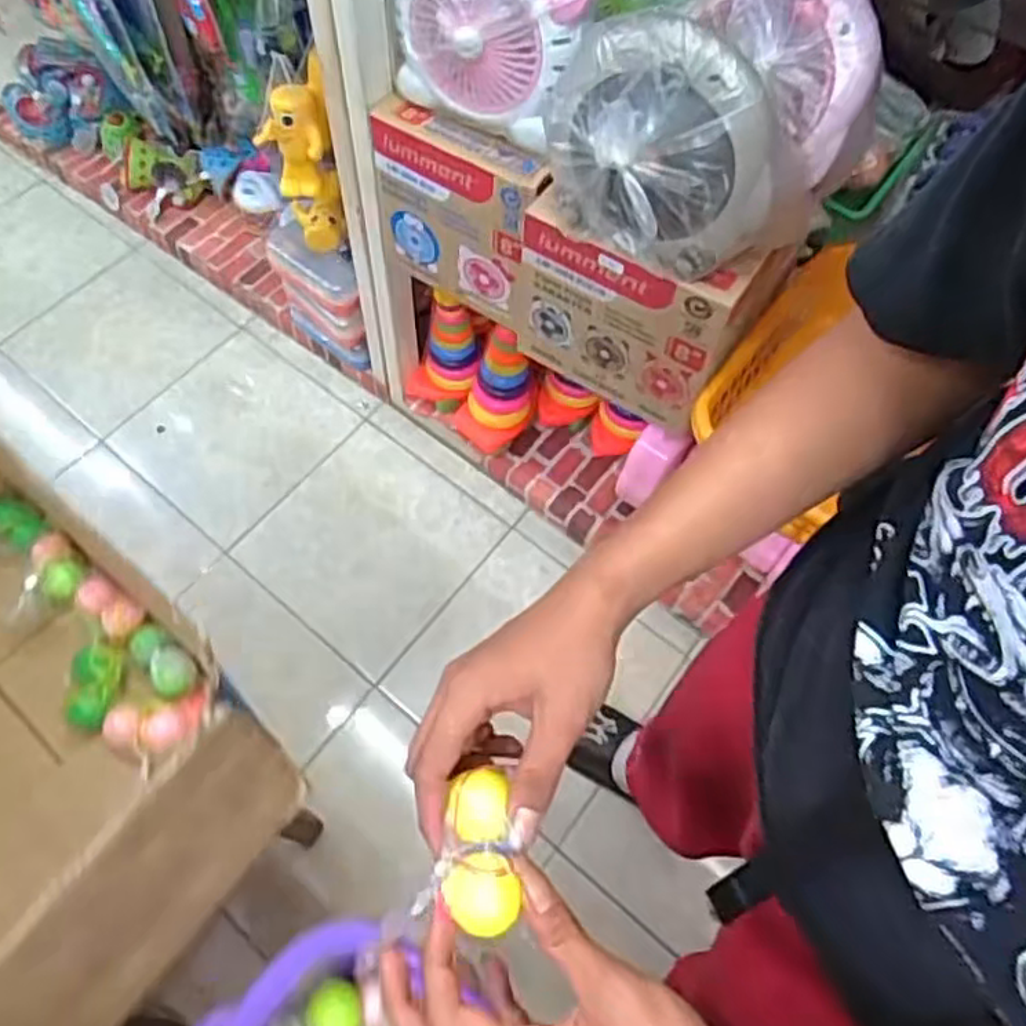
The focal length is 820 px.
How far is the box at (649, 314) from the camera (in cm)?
106.6
